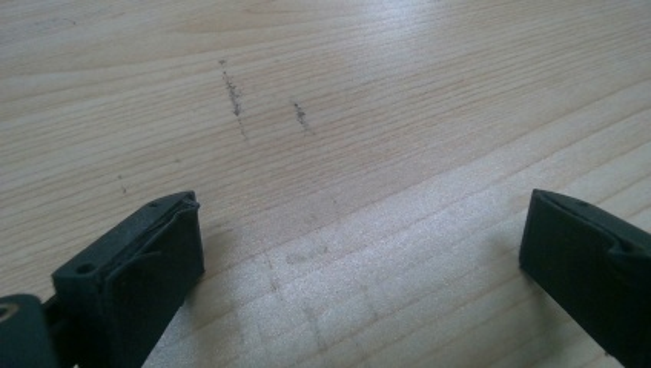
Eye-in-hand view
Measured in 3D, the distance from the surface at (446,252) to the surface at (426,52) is 8 cm.
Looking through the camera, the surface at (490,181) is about 11 cm away.
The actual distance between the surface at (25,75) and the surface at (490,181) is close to 18 cm.
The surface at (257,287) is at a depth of 9 cm.
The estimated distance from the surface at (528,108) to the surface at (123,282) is 14 cm.
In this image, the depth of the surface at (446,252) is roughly 10 cm.
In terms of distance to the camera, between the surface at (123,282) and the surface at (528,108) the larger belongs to the surface at (528,108).
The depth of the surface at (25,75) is 13 cm.
